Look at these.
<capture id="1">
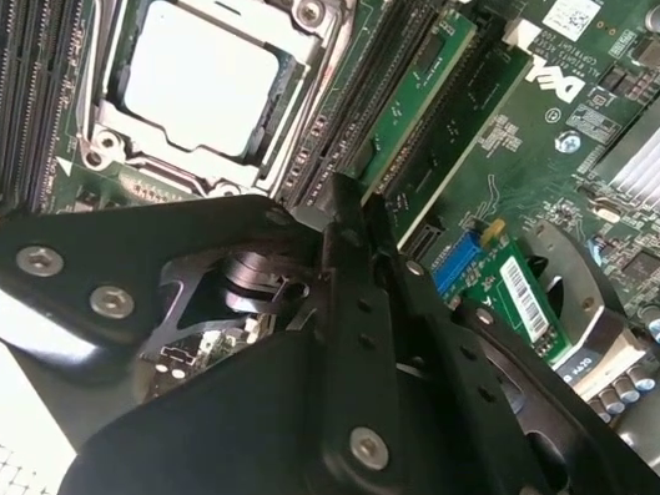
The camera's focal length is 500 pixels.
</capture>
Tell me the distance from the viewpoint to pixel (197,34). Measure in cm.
14.8 centimeters or so.
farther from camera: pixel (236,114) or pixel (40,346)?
Pixel (236,114) is the farther one.
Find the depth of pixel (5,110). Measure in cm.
Maybe 16.9 centimeters.
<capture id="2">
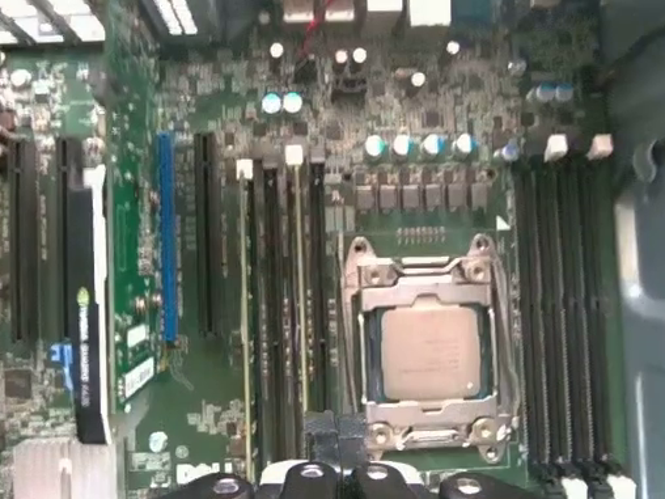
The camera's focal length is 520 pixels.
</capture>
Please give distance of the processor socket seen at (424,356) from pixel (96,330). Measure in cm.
Straight line: 13.6 centimeters.
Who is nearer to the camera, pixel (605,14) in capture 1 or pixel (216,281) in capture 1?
pixel (216,281) in capture 1
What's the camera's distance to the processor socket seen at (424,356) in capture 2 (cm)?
I'd say 23.0 centimeters.
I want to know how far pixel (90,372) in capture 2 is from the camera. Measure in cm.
15.8 centimeters, roughly.
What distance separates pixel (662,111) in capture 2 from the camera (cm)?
Maybe 21.6 centimeters.
